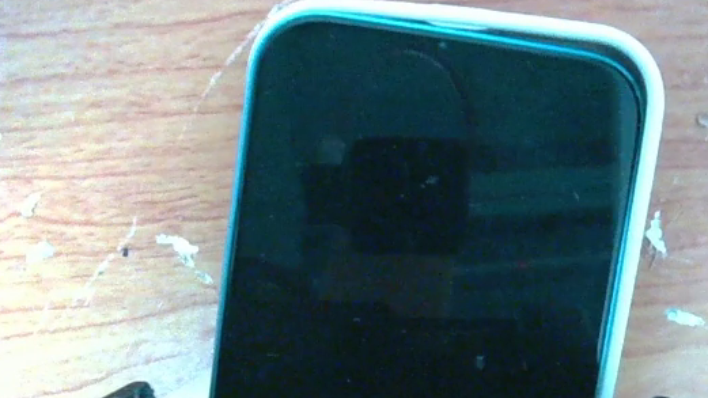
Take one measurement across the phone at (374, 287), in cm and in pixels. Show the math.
Actual span ≈ 7.7 cm
Opposite edges: (224, 269), (625, 319)
Span in the image = √((625 - 224)² + (319 - 269)²) = 404 px
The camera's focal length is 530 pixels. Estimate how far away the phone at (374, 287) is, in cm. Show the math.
Depth = focal length × actual span / span in the image = 530 × 7.7 / 404 = 10.1 cm
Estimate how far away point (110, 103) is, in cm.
11.3
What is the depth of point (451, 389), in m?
0.101
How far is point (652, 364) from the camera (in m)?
0.110
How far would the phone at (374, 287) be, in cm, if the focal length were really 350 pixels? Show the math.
Depth = focal length × actual span / span in the image = 350 × 7.7 / 404 = 6.7 cm
